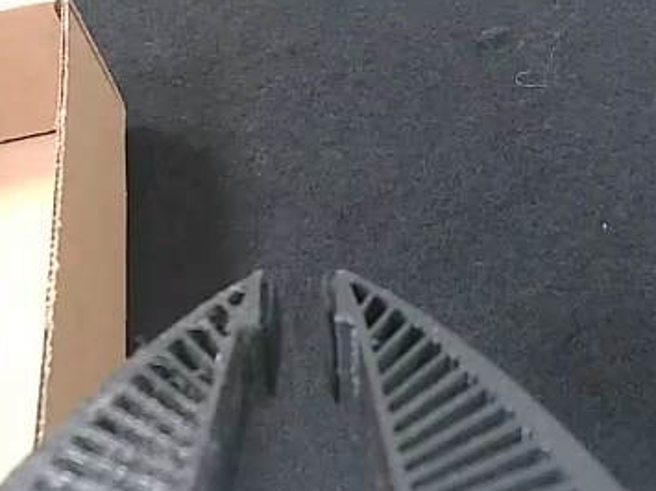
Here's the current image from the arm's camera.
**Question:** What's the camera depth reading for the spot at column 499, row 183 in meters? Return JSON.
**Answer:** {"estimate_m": 0.235}

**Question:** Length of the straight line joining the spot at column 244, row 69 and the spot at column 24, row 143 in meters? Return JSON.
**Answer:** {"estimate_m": 0.072}

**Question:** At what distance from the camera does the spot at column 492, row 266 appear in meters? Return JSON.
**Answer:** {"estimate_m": 0.221}

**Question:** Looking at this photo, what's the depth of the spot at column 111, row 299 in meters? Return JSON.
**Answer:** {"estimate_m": 0.213}

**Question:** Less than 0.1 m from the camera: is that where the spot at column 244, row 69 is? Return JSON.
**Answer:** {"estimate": false}

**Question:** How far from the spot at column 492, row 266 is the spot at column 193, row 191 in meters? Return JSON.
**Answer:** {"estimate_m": 0.090}

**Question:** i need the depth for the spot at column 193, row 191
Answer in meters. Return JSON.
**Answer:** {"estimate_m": 0.247}

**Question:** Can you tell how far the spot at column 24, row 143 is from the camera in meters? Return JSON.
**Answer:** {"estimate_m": 0.263}

